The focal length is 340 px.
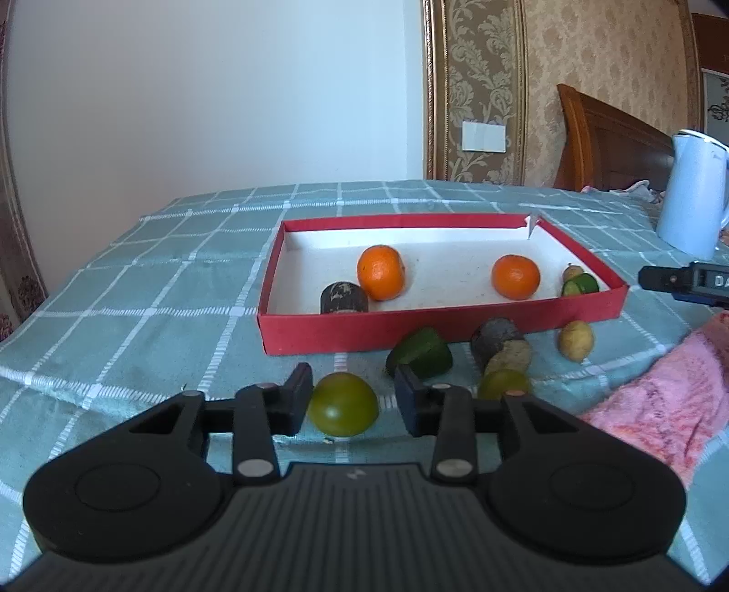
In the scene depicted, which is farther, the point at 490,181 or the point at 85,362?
the point at 490,181

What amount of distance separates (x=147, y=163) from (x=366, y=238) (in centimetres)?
71.3

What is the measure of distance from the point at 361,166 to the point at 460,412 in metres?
0.930

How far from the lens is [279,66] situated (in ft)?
2.401

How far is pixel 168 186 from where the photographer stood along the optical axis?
776mm

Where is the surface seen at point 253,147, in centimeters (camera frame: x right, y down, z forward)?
(-26.7, -37.0, 81.2)

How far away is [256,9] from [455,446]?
0.989 m

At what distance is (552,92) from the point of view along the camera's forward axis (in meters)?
0.966

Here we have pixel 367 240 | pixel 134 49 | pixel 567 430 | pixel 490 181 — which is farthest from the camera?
pixel 490 181

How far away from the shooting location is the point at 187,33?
60.6cm

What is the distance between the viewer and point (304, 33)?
706 millimetres

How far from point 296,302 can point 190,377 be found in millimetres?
108

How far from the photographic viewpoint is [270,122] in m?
0.796

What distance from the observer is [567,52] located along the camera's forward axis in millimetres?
904

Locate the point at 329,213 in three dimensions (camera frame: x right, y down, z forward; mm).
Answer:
(-39, -112, 501)

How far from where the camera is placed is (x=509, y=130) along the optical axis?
0.926 m

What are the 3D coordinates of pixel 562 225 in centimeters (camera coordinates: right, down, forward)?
(33.8, -10.4, 47.4)

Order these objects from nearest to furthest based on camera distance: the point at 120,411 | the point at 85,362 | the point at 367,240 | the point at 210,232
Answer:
the point at 120,411, the point at 85,362, the point at 367,240, the point at 210,232

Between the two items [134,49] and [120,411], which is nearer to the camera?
[120,411]

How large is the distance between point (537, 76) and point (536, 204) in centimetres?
76.6

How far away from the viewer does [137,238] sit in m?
0.457

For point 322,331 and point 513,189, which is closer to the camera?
point 322,331

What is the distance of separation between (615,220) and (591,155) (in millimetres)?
698
